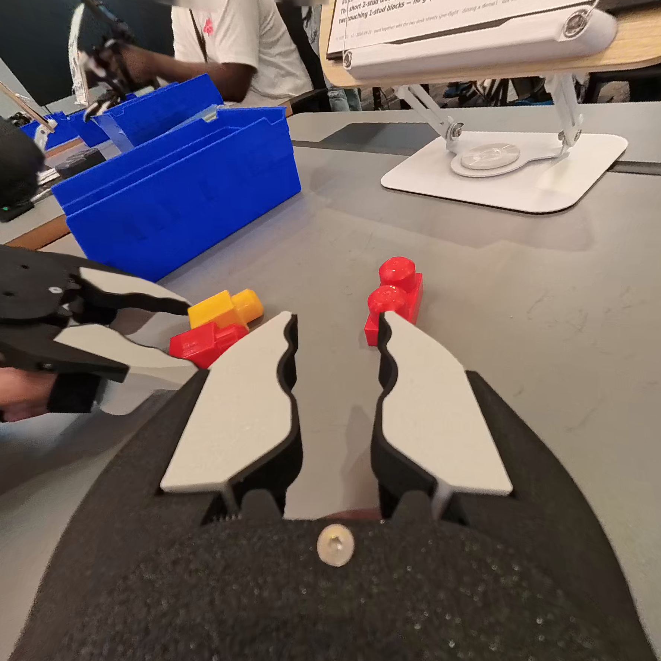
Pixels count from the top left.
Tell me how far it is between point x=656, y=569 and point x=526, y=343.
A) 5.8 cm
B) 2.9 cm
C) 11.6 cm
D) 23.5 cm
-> C)
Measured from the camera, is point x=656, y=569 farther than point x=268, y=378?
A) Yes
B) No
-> A)
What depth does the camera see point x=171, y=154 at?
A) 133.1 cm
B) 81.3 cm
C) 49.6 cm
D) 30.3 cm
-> C)
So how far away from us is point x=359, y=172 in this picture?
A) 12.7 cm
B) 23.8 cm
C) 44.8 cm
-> C)
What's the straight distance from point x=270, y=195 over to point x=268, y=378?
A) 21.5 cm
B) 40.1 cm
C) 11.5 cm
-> B)
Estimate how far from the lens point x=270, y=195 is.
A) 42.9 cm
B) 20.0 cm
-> A)
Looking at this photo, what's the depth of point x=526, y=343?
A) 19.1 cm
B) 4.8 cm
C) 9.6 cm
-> A)
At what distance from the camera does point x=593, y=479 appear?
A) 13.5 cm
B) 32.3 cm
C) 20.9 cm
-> A)
